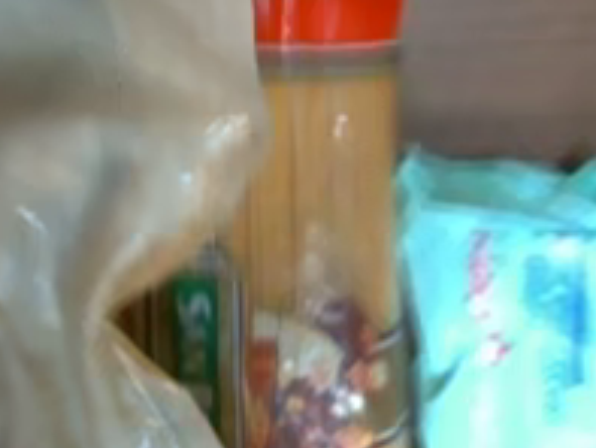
(1) What's the range from the camera to the spot at (x=19, y=280)? Roughly is fine.
Solution: Approximately 0.25 m
(2) Need the farther of the spot at (x=231, y=125) and the spot at (x=476, y=385) from the camera.
Solution: The spot at (x=476, y=385)
(3) Could you check if the spot at (x=110, y=52) is closer to the camera than 0.3 m? Return a boolean.
Solution: True
(4) depth of the spot at (x=22, y=65)
Roughly is fine.
Solution: Approximately 0.24 m
(5) Report the depth value at the spot at (x=176, y=379). Roughly is fine.
Solution: Approximately 0.26 m
(6) How much distance separates the camera from the spot at (x=40, y=410)? Roughly is fine.
Solution: Approximately 0.26 m
(7) How much distance lies between the spot at (x=476, y=385) and the spot at (x=231, y=125), point to point? Roughly is fine.
Solution: Approximately 0.12 m
